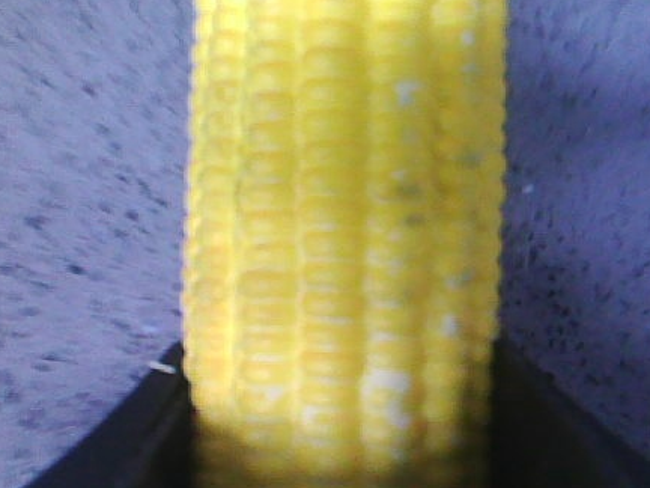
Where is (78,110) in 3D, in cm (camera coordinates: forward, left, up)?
(17.4, 5.8, 3.2)

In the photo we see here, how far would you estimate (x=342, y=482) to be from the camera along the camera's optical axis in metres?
0.087

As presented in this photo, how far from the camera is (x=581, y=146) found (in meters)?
0.179

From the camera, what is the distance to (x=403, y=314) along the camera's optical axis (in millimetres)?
90

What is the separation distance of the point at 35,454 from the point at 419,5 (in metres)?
0.129

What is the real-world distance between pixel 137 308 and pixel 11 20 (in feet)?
0.250

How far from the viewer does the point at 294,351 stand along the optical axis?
0.089 metres

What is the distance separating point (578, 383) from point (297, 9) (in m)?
0.119

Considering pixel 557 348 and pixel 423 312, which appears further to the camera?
pixel 557 348

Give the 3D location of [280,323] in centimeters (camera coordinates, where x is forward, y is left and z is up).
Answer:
(8.9, 0.5, -0.9)

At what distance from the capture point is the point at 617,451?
0.257 feet

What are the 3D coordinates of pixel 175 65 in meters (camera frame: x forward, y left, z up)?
(0.177, 0.036, 0.043)

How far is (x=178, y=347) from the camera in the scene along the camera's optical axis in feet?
0.357

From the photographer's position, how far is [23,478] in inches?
6.48

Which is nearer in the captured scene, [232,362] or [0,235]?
[232,362]

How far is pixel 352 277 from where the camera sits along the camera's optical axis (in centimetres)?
8.8

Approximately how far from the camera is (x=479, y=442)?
3.30 inches

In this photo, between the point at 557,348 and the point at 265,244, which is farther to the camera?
the point at 557,348

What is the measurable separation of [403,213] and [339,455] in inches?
1.14

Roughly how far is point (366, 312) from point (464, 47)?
3.6cm

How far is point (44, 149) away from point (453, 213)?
116mm
